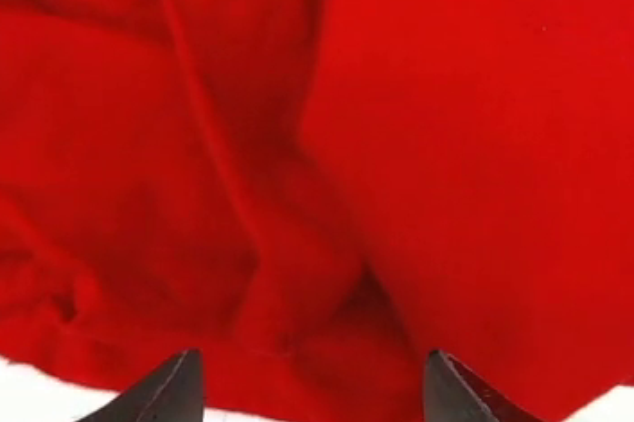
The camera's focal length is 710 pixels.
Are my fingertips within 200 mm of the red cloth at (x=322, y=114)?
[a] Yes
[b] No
a
